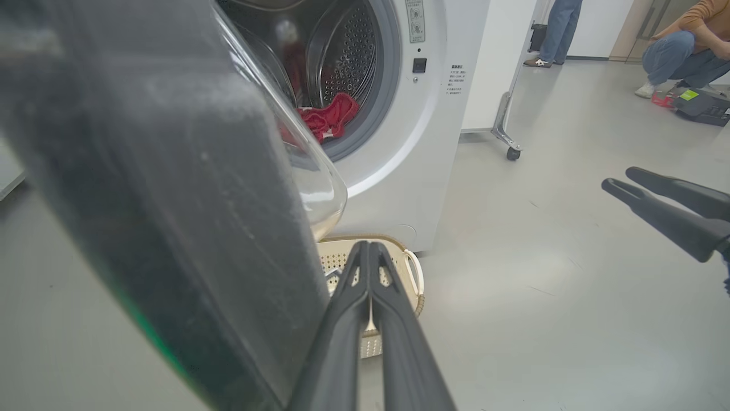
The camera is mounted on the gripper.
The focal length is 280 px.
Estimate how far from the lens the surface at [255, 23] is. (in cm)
Depth: 62.6 centimetres.
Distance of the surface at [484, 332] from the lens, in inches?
22.5 inches.
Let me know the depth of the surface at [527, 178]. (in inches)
Approximately 41.1 inches.
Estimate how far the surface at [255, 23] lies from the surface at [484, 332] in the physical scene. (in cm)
Roughly 83.6 centimetres.
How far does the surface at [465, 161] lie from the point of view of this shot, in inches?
It's 44.1 inches away.
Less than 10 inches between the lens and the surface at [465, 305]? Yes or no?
no
